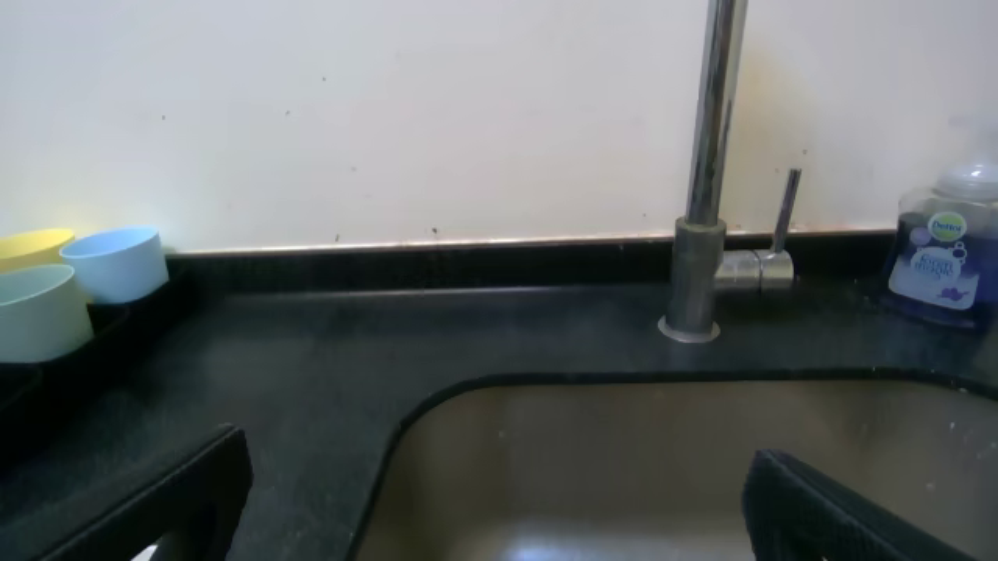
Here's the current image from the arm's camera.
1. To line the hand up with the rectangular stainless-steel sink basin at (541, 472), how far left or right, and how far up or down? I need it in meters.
Right by 0.029 m; down by 0.221 m
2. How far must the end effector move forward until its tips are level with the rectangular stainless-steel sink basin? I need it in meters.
Approximately 0.188 m
